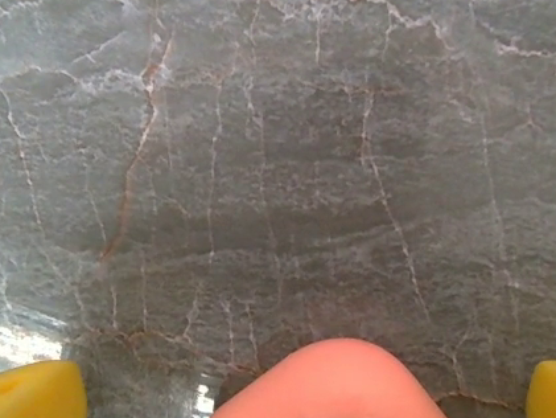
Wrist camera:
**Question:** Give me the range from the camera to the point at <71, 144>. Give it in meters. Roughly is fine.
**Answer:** ~0.10 meters.

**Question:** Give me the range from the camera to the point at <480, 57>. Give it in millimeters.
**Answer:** ~85 millimeters.

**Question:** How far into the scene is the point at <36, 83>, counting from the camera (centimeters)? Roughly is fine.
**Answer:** ~9 centimeters.

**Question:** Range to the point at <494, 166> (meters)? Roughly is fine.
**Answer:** ~0.09 meters.

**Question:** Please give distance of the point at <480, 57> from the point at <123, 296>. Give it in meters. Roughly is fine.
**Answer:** ~0.08 meters.

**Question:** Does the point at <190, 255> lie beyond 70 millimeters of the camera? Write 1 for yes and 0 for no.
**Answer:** 1

